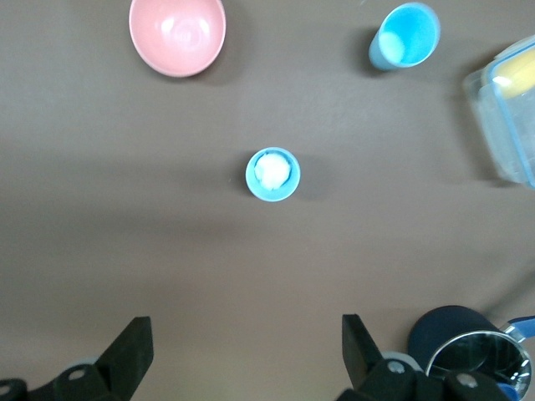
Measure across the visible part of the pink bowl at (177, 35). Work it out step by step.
Physical span ≈ 12.9 cm
Edge pixels: (132, 38), (223, 38)
Apparent span = 223 - 132 = 91 px
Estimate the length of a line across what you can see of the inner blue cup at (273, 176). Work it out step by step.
Physical span ≈ 8.6 cm
Edge pixels: (273, 147), (273, 201)
Apparent span = 201 - 147 = 54 px
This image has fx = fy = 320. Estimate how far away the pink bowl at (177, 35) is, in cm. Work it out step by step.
Distance from the camera = focal length × physical span / apparent span = 320 × 12.9 / 91 = 45.4 cm
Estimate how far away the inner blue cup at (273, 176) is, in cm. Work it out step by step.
Distance from the camera = focal length × physical span / apparent span = 320 × 8.6 / 54 = 51.0 cm
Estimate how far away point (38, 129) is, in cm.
53.1
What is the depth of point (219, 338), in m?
0.611
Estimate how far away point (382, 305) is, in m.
0.591
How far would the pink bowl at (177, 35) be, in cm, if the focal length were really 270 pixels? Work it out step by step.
Distance from the camera = focal length × physical span / apparent span = 270 × 12.9 / 91 = 38.3 cm
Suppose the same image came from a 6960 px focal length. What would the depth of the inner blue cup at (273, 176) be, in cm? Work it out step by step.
Distance from the camera = focal length × physical span / apparent span = 6960 × 8.6 / 54 = 1108.4 cm
